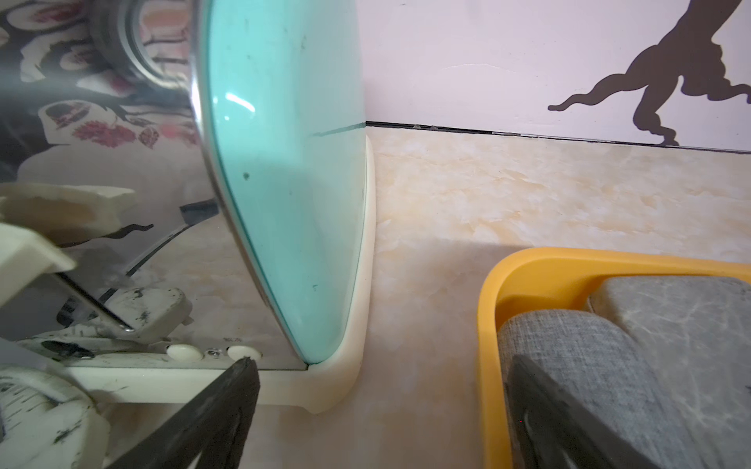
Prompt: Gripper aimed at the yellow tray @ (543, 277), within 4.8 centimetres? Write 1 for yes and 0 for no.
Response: 0

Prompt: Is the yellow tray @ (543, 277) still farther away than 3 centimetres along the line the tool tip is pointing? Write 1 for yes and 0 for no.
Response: 1

